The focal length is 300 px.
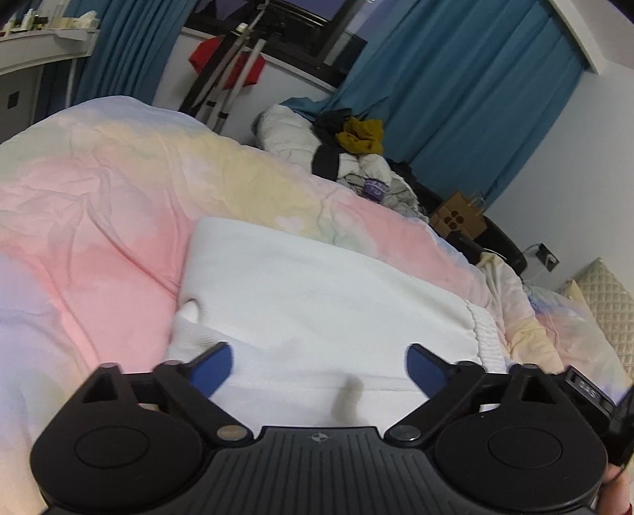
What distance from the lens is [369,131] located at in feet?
4.547

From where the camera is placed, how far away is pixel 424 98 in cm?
152.6

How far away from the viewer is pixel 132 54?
1105mm

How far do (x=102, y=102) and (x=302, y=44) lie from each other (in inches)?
61.42

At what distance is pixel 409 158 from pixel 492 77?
85.5cm

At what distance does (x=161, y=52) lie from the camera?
1172 mm

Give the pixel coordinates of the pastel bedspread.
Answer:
(99, 222)

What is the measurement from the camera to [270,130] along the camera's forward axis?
46.91 inches

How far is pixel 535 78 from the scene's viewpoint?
1325 mm

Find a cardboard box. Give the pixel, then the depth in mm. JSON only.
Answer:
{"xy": [457, 218], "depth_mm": 1715}

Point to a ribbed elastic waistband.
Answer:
(485, 336)

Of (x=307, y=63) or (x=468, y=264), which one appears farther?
(x=307, y=63)

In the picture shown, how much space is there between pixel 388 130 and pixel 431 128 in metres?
0.309

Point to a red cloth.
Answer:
(252, 72)

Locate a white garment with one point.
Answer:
(324,300)

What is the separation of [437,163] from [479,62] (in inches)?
31.48

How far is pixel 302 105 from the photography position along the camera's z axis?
1.398 meters

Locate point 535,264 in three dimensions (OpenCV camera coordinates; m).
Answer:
(1.369, -0.077, 1.524)

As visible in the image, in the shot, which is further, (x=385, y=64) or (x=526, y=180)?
(x=526, y=180)

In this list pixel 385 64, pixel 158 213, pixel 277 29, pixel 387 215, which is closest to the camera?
pixel 158 213

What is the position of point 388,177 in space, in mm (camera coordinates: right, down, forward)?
(323, -453, 1290)

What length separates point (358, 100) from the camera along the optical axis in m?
1.471
